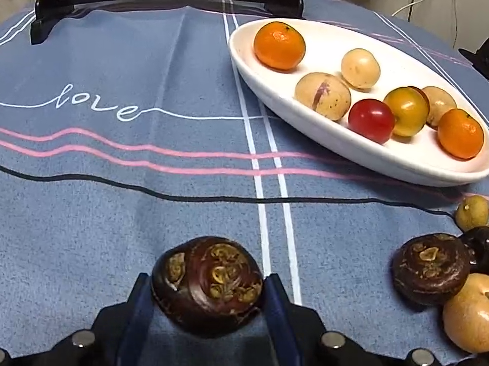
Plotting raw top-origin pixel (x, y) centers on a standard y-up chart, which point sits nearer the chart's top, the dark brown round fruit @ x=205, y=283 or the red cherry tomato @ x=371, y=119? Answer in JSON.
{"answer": "the dark brown round fruit"}

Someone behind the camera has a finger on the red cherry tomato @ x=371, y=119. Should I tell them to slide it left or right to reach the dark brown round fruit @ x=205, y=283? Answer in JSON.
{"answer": "left"}

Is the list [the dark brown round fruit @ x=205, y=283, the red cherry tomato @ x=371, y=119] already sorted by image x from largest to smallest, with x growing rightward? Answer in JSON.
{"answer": "no"}

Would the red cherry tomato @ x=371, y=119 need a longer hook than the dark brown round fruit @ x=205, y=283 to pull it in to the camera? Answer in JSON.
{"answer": "yes"}

